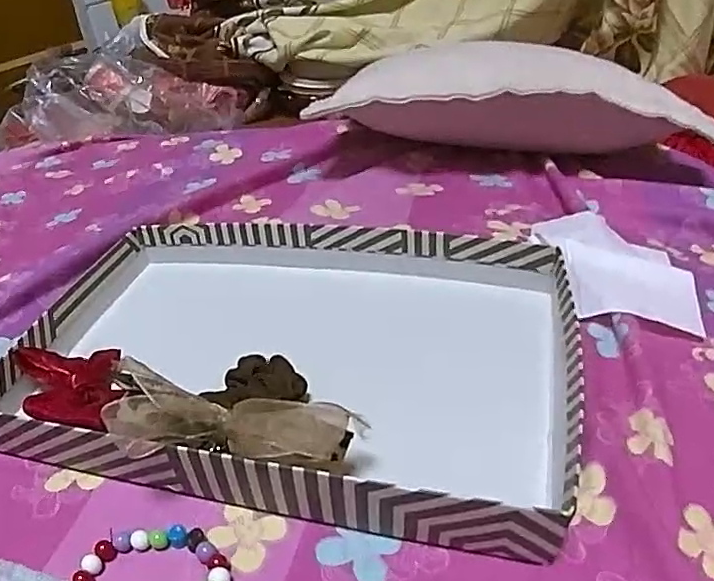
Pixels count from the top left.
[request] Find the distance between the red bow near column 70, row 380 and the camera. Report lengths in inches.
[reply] Estimated at 13.0 in.
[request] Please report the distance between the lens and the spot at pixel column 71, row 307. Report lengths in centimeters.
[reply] The camera is 40.1 cm from the spot at pixel column 71, row 307.
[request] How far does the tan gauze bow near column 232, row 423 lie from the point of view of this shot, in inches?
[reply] Around 10.5 in.
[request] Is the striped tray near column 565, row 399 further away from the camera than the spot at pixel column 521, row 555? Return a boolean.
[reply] True
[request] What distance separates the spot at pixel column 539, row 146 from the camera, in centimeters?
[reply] Maybe 63.7 cm.
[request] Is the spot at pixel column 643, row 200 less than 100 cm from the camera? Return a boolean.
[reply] True
